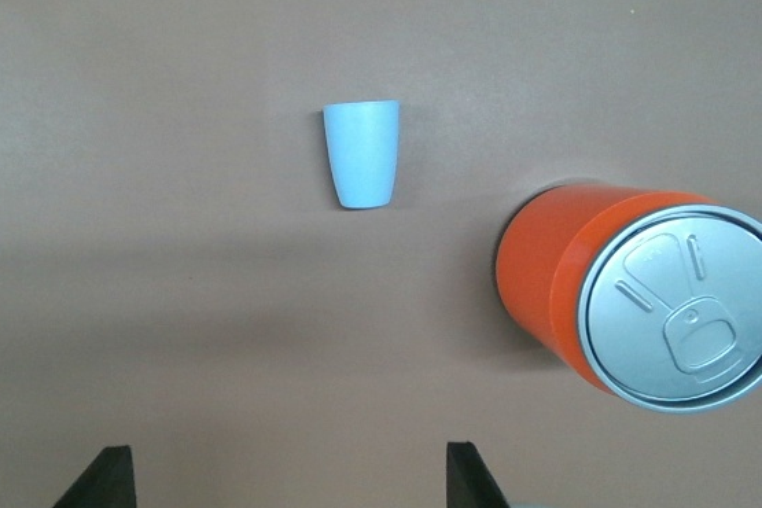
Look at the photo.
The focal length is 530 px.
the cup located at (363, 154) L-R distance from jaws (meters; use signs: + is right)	0.051
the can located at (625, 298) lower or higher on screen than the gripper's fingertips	higher
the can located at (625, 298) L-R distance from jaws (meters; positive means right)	0.243
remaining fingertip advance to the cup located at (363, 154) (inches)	15.0
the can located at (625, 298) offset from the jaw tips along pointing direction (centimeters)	24.1
